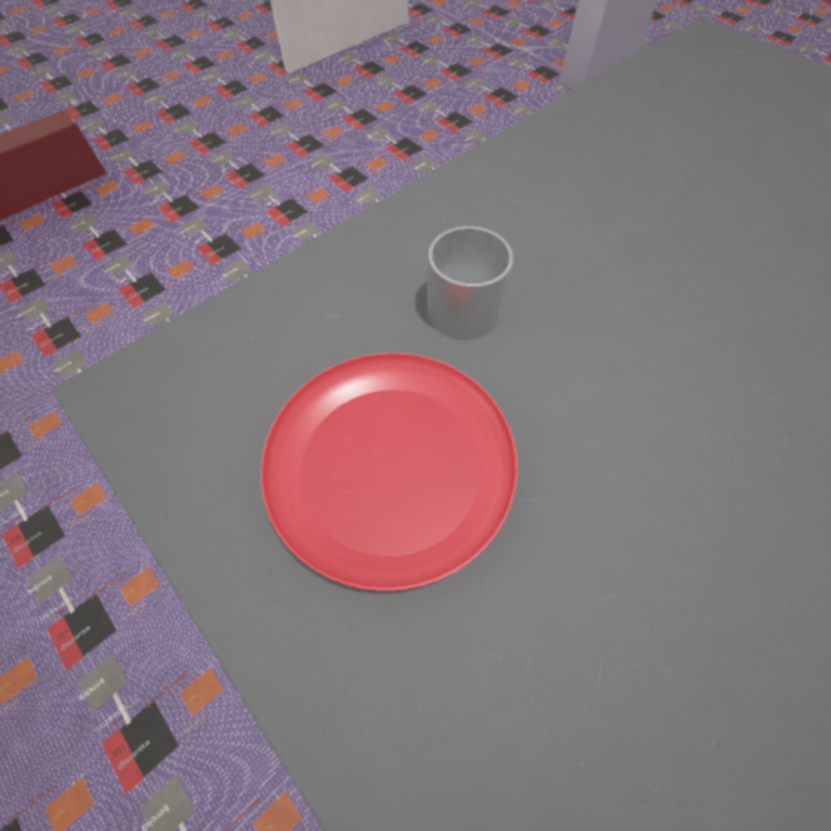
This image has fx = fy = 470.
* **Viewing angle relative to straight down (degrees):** 29
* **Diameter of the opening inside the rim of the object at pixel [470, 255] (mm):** 66
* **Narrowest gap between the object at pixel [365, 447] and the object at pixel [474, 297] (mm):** 44
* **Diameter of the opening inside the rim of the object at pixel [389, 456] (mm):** 197
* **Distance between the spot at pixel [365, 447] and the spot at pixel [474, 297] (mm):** 156
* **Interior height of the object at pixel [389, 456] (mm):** 19
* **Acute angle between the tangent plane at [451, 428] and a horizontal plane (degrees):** 0
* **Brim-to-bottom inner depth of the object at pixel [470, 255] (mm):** 67
